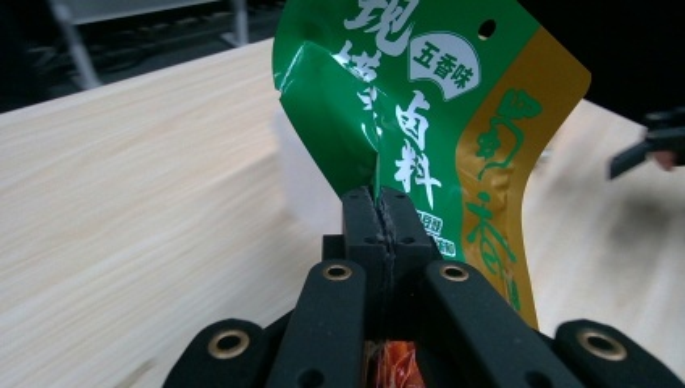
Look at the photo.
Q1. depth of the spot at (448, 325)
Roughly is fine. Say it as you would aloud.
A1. Six centimetres

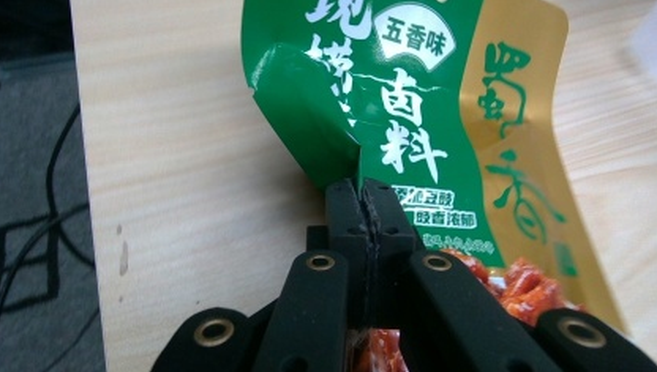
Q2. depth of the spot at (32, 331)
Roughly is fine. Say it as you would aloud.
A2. Seventy centimetres

